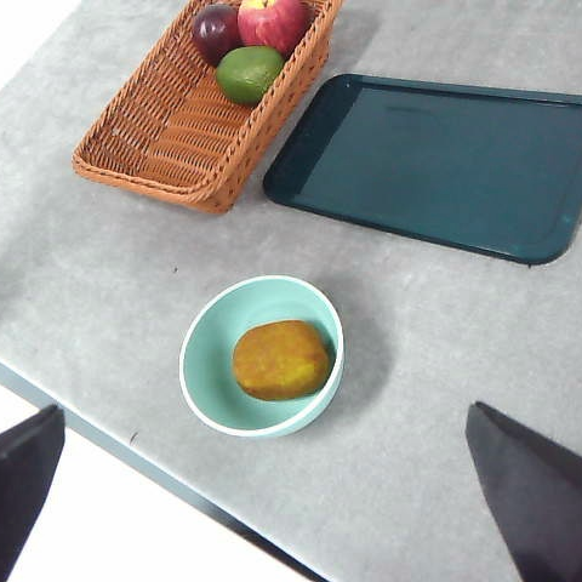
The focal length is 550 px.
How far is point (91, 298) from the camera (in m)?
0.532
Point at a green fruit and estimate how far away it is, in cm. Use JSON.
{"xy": [250, 72], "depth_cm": 53.1}
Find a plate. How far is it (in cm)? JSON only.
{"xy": [438, 163], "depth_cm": 46.6}
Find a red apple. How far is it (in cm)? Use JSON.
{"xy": [273, 18], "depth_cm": 53.7}
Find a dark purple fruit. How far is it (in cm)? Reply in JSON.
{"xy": [217, 29], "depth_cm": 57.5}
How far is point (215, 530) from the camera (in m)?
0.383
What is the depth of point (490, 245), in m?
0.411
